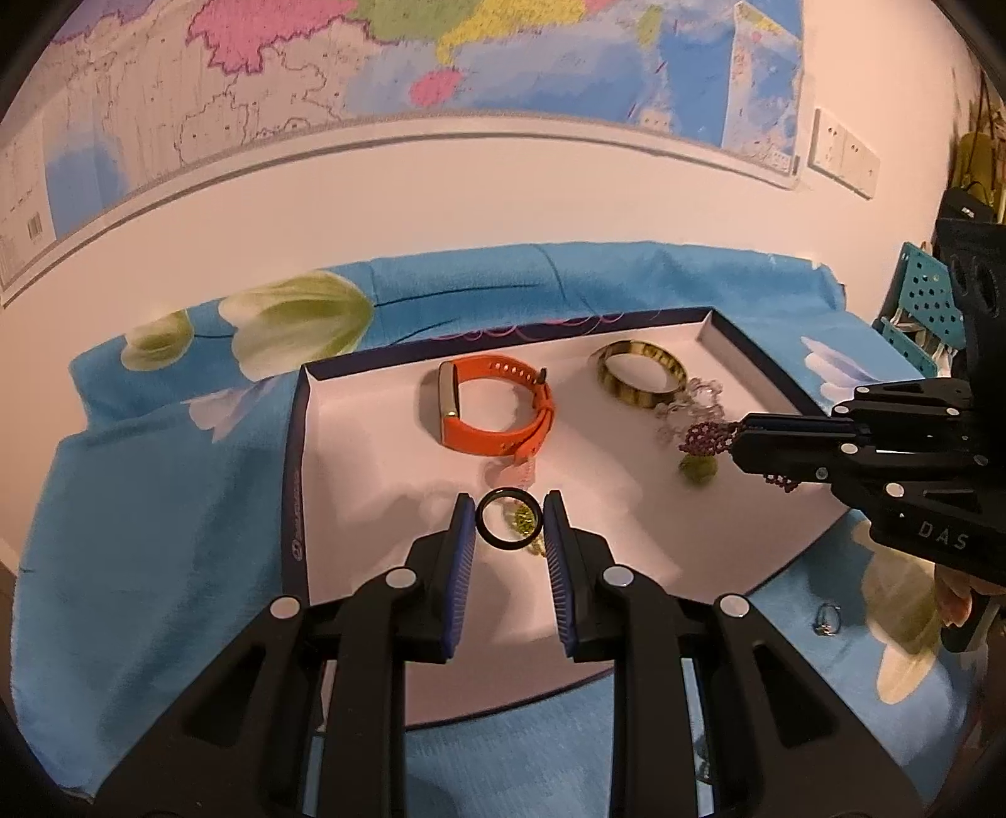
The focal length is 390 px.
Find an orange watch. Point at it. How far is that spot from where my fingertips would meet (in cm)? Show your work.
Where the fingertips would meet: pixel (505, 506), depth ~ 13.1 cm
Orange watch: pixel (519, 444), depth ~ 18.5 cm
Ahead = object depth - fingertip depth = 18.5 - 13.1 = 5.4 cm
Right of the fingertips ~ 0.6 cm
Down from the fingertips ~ -1.6 cm
Total distance = sqrt(ahead**2 + right**2 + down**2) = sqrt(5.4**2 + 0.6**2 + (-1.6)**2) = 5.7 cm
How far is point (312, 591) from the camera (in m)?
0.121
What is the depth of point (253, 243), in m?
0.227
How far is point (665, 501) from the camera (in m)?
0.177
